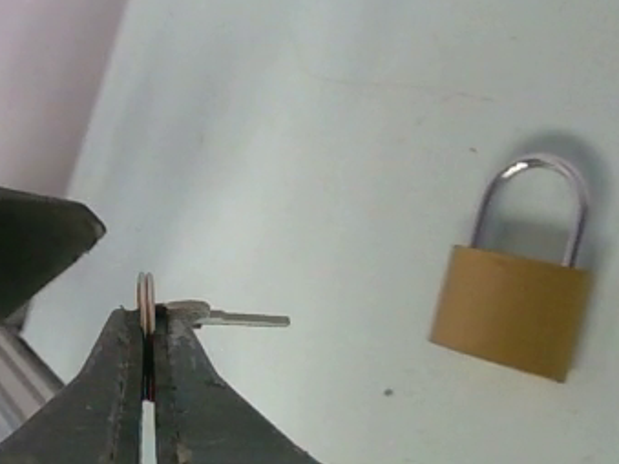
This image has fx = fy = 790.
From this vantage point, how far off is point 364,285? 18.0 in
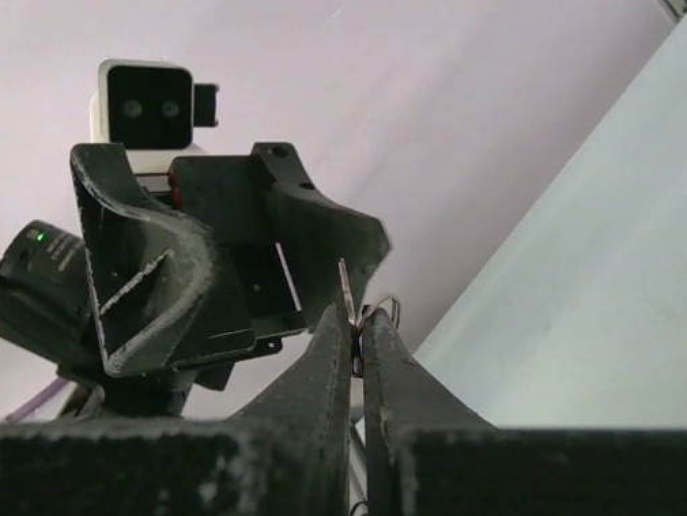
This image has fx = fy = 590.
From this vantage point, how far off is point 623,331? 19.6 in
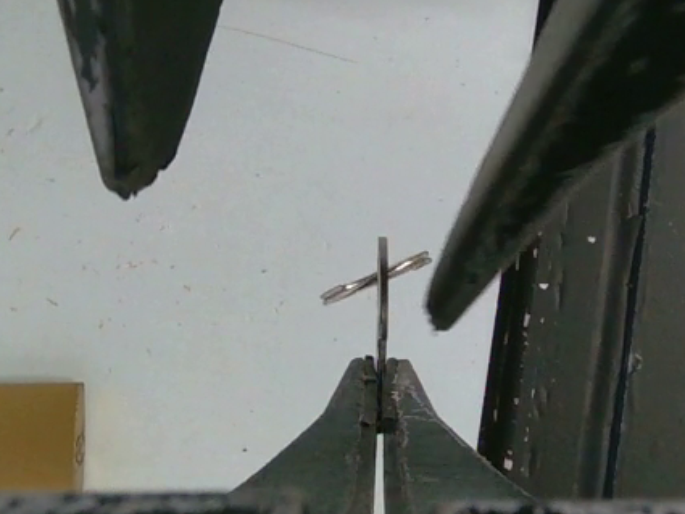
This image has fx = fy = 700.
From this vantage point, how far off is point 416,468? 3.3 in
